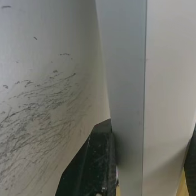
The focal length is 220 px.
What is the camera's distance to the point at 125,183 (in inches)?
3.69

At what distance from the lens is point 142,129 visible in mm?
70

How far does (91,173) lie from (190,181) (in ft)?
0.12

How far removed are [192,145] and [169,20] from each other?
0.143 ft

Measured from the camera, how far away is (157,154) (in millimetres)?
76

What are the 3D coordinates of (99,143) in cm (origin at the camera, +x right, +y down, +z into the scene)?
(0.1, 1.5, 7.2)

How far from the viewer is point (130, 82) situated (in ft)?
0.21

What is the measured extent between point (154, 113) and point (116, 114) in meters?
0.01

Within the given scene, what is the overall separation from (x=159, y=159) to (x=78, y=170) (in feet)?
0.10

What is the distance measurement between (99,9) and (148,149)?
0.153 feet

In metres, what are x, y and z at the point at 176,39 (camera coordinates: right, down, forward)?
(0.020, -0.015, 0.055)

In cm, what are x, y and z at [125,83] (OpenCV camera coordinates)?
(0.8, -0.4, 6.4)

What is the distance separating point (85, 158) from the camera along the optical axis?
6.8cm

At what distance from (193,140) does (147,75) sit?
3.0 centimetres

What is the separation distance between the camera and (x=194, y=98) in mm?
63

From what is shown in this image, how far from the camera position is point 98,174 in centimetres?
6.3

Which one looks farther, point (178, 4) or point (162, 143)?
point (162, 143)

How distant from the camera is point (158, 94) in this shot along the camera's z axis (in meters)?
0.06

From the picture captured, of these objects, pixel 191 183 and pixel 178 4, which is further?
pixel 191 183

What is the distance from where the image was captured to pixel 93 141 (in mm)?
73
